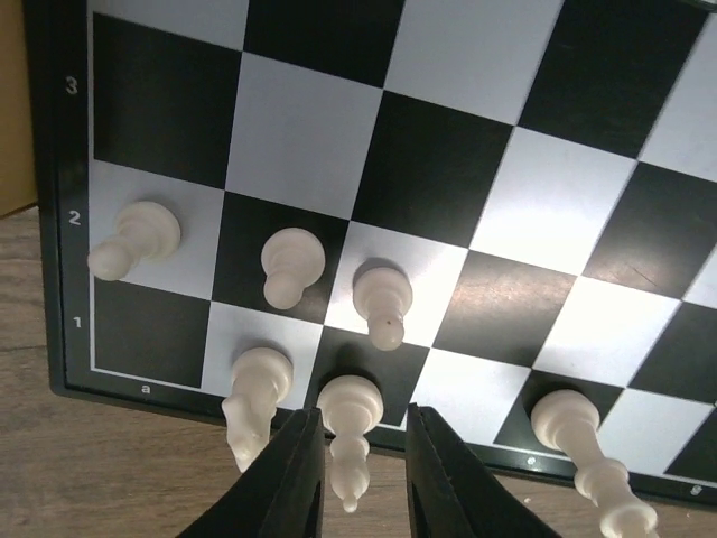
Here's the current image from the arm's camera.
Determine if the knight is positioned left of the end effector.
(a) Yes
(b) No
a
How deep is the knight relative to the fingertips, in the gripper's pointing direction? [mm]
18mm
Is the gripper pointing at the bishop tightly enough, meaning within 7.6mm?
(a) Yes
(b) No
b
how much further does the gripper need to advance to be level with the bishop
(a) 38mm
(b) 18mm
b
